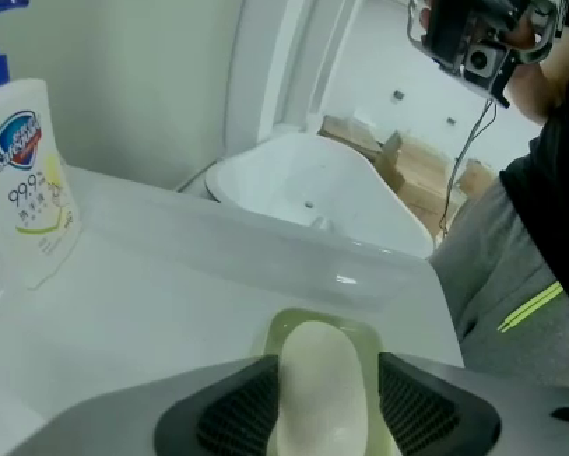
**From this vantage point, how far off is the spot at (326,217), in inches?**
approx. 55.2 inches

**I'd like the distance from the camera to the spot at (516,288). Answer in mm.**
approx. 177 millimeters

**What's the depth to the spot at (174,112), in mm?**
approx. 646 millimeters

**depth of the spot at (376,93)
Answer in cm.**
approx. 338.5 centimeters

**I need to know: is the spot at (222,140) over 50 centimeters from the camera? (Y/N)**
Y

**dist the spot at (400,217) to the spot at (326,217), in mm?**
approx. 661 millimeters

